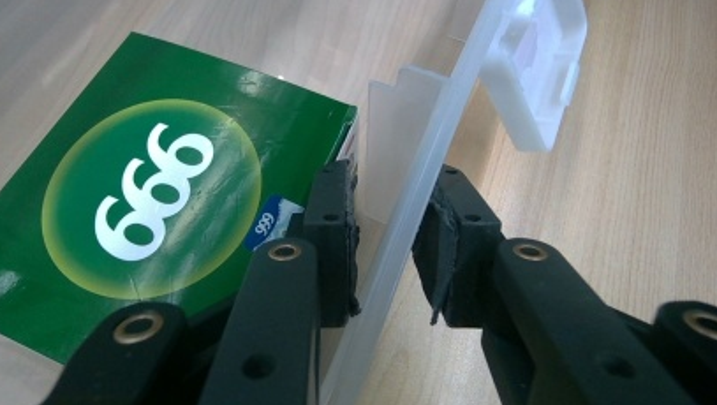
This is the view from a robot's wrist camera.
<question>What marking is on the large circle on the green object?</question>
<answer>It has the digits 999 or 666, depending on which way up it's read, in white.</answer>
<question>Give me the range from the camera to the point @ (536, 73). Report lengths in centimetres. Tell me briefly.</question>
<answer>Close to 13.9 cm.</answer>
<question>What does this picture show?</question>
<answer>A dark two-fingered gripper is around the wall of a translucent plastic container on a wood-grain surface, next to a green box or packet with a circle printed on it.</answer>
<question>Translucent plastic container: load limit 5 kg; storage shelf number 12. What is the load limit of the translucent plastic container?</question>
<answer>The load limit of the translucent plastic container is 5 kg.</answer>
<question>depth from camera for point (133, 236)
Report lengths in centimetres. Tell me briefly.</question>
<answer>I'd estimate 9.4 cm.</answer>
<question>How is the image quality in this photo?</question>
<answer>Fairly clear, slightly soft</answer>
